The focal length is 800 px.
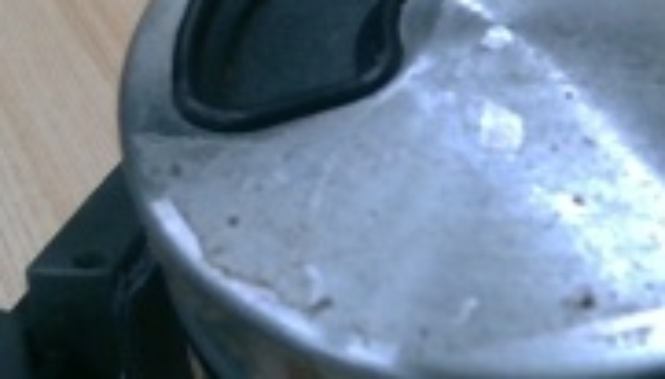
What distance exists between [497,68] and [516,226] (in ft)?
0.049

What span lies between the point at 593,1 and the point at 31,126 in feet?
0.587

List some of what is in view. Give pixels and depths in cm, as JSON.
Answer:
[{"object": "metal-lidded jar", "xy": [501, 130], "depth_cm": 6.1}]

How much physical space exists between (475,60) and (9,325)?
4.4 centimetres

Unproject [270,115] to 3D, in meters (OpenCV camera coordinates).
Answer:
(-0.005, -0.006, 0.065)

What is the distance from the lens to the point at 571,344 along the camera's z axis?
5.2 centimetres

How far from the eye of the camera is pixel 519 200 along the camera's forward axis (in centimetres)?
5.8

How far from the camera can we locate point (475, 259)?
0.056m

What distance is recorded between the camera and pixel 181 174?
0.209 ft

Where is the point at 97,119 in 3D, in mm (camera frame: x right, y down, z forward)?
(-61, -19, 214)

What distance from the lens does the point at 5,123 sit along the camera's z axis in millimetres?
217

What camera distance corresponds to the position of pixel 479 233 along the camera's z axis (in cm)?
5.7

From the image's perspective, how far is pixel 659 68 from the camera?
63mm

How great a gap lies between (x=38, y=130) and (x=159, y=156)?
0.529ft

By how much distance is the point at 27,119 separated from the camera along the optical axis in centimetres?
21.6
